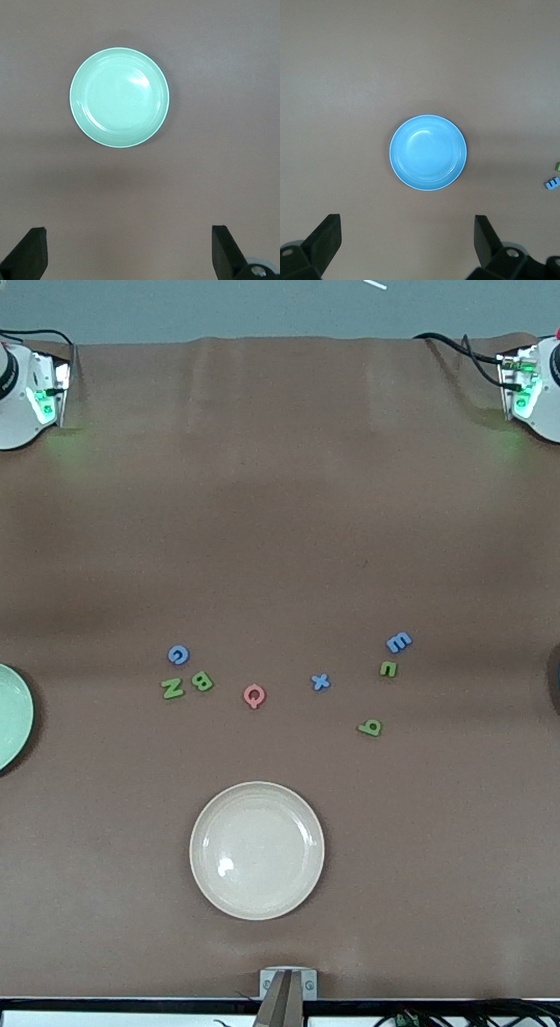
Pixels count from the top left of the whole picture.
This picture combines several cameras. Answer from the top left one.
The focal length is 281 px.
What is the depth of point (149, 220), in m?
0.611
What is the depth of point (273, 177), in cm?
59.1
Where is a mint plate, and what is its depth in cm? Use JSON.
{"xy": [118, 96], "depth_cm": 57.6}
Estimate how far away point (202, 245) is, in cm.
61.5
